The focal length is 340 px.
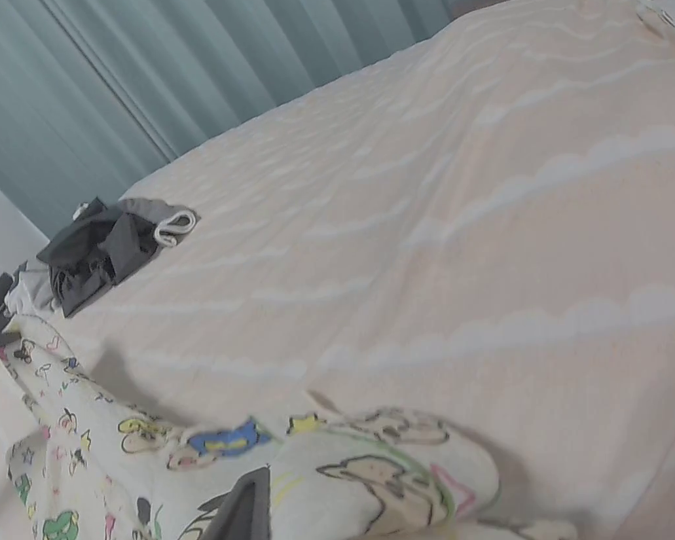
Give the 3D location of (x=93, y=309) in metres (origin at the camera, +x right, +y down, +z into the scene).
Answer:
(-0.480, 0.074, 0.557)

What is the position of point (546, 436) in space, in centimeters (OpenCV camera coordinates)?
(9.1, 6.7, 12.7)

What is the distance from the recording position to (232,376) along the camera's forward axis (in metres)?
0.269

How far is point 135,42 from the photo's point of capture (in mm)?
1159

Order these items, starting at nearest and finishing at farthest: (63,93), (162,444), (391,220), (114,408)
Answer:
(162,444) → (114,408) → (391,220) → (63,93)

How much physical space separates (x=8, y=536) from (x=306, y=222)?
533 millimetres

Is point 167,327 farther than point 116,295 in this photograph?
No

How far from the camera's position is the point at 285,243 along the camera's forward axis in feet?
1.266

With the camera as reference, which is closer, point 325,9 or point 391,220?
point 391,220

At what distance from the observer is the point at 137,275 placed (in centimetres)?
57.1

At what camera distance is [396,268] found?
0.727ft

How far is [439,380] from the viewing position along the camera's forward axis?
0.168 metres

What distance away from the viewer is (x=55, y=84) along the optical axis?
1.257 metres

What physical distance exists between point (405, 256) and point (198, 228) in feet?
1.560

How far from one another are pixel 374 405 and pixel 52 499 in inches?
12.67

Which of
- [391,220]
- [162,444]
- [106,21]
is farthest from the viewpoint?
[106,21]

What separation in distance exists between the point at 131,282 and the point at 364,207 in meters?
0.473

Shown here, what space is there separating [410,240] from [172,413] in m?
0.248

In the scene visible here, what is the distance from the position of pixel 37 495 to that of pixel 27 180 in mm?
2513

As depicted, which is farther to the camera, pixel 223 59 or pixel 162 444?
pixel 223 59

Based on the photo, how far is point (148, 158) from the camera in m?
1.565

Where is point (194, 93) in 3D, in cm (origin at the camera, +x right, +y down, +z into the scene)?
(-60.7, -81.1, 134.5)

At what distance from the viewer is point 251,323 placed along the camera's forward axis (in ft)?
1.004
